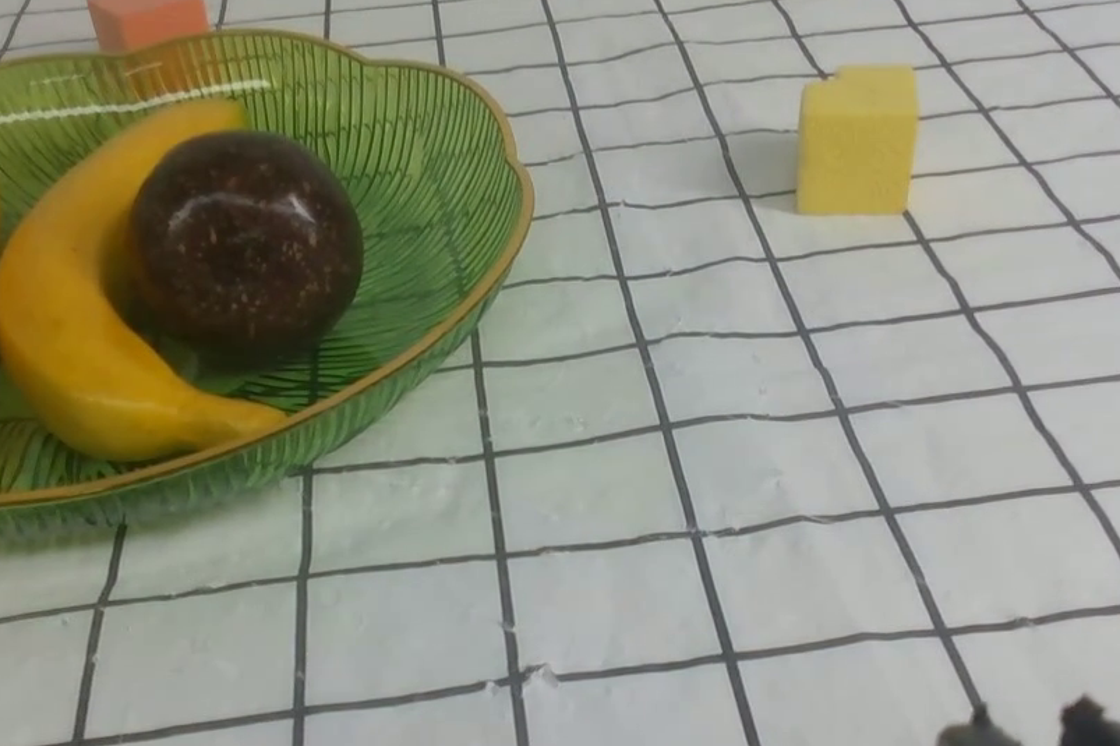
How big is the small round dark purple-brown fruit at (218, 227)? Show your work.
True span ≈ 6.2 cm
Endpoints: (148, 176), (341, 316)
Span in pixels = sqrt((341 - 148)^2 + (316 - 176)^2) = 238 px
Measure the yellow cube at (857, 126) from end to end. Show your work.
True span ≈ 4.6 cm
Endpoints: (857, 66), (857, 214)
Span in pixels = 214 - 66 = 148 px
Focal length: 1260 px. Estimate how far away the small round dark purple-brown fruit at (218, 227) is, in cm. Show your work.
Depth = focal length * true span / span in pixels = 1260 * 6.2 / 238 = 32.8 cm
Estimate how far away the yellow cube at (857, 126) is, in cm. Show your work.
Depth = focal length * true span / span in pixels = 1260 * 4.6 / 148 = 39.2 cm
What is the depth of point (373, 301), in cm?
39.1
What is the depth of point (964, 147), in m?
0.435
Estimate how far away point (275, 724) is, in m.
0.274
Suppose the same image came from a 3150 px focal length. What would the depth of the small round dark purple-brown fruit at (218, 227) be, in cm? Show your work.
Depth = focal length * true span / span in pixels = 3150 * 6.2 / 238 = 82.1 cm
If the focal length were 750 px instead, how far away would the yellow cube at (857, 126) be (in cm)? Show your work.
Depth = focal length * true span / span in pixels = 750 * 4.6 / 148 = 23.3 cm
